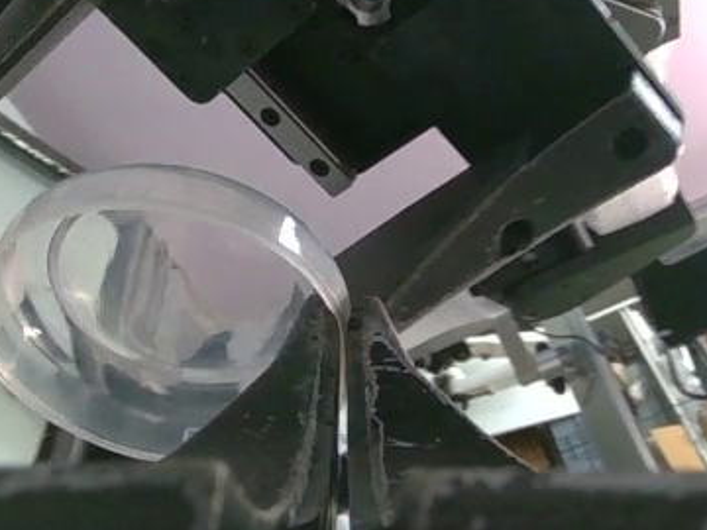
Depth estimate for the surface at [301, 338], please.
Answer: 12.0 cm.
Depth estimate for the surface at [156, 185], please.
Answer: 13.1 cm.
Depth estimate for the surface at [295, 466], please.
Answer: 7.7 cm.
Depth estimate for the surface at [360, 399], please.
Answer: 9.7 cm.
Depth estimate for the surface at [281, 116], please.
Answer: 22.5 cm.
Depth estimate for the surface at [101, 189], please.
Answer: 13.0 cm.
